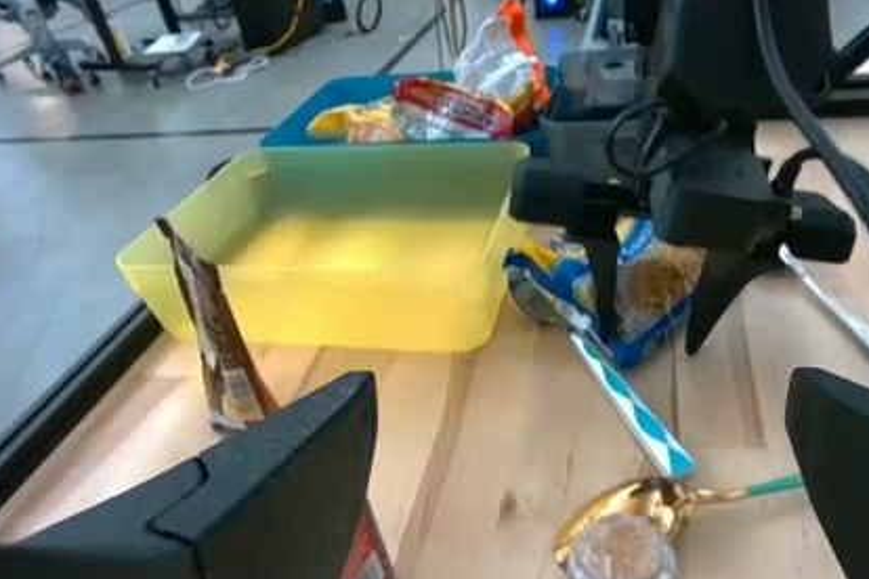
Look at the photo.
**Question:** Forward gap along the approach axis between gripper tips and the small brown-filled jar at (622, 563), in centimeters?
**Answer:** 9.4 centimeters.

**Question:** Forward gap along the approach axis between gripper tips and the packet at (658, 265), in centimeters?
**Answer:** 32.0 centimeters.

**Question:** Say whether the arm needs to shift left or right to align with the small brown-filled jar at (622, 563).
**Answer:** Right, judging by the image.

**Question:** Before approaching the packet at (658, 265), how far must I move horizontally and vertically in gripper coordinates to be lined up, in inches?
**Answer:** In the tool frame, pointing the fingers straight at the packet at (658, 265) calls for a shift of 3.0 inches to the right and 3.4 inches down.

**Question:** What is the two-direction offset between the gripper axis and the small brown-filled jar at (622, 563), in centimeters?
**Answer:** Move the gripper 2.5 centimeters to the right and 12.0 centimeters down.

